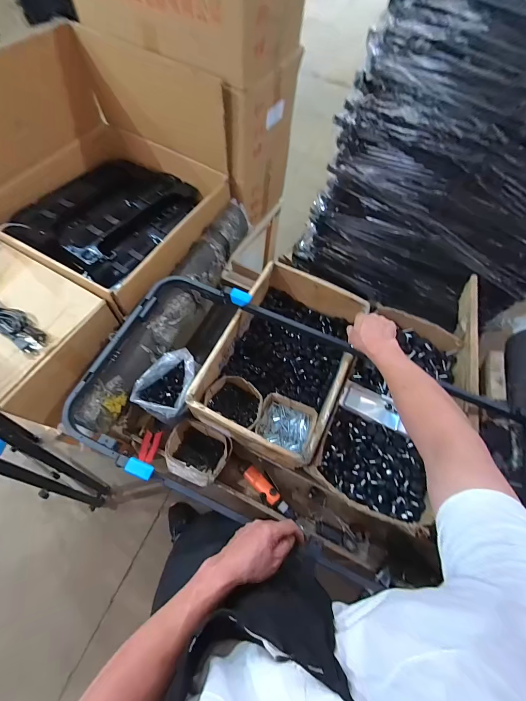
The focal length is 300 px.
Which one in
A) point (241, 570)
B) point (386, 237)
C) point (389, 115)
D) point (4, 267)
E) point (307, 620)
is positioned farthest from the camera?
point (386, 237)

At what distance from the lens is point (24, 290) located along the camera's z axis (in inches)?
31.35

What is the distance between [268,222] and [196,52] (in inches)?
27.04

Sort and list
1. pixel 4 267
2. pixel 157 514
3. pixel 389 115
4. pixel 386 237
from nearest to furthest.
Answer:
pixel 4 267 → pixel 389 115 → pixel 157 514 → pixel 386 237

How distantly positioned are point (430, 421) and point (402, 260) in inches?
51.57

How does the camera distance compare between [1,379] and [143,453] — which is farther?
[143,453]

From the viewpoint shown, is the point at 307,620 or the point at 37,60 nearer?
the point at 307,620

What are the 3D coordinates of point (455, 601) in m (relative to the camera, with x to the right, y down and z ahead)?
(0.163, 0.212, 0.251)

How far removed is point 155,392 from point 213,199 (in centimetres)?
63.1

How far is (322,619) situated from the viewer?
1.098ft

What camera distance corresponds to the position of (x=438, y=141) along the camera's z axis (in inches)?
43.01

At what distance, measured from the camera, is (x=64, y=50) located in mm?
861

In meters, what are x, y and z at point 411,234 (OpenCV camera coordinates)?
(0.709, -0.558, 1.430)

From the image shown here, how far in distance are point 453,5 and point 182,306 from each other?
3.828ft

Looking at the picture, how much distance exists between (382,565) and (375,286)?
139.2 cm

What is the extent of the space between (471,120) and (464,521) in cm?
129.4

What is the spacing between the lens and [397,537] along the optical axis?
0.841 m

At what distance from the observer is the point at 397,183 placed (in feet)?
4.232

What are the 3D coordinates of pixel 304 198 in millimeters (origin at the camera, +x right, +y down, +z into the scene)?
(313, -1157, 2277)

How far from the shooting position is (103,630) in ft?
3.900

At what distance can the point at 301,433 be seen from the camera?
0.868m

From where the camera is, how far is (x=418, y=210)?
1.311 metres

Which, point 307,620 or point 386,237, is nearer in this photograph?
point 307,620
